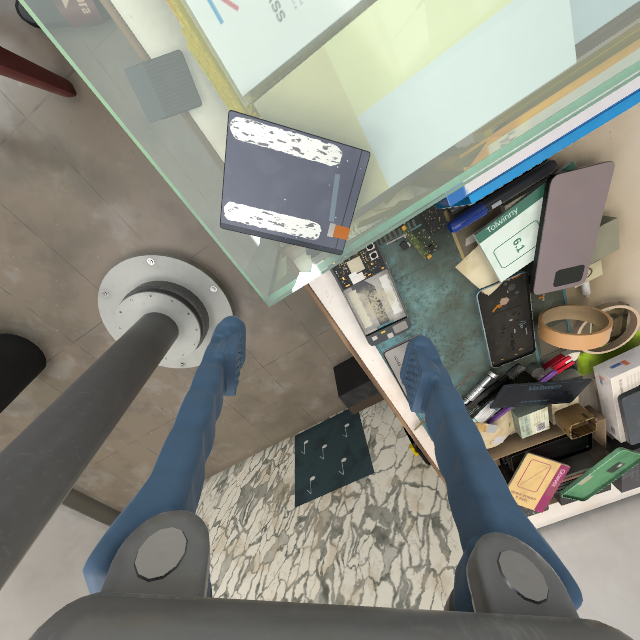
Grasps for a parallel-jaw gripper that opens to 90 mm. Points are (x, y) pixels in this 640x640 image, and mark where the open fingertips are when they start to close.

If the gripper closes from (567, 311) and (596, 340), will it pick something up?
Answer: Yes

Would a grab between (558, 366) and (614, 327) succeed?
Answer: No

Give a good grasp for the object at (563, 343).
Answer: [[551, 350], [609, 309]]

